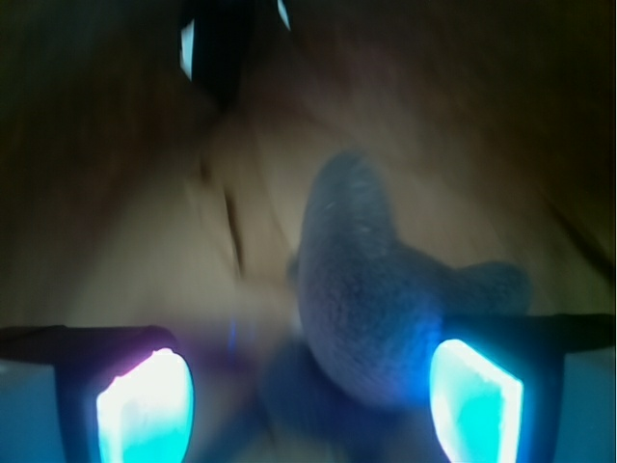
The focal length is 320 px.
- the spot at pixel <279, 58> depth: 10.3 cm
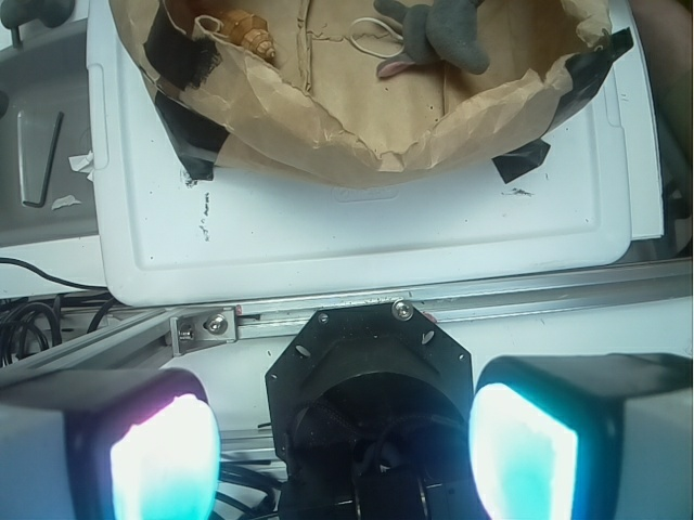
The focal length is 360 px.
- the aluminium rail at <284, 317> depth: 25.7 cm
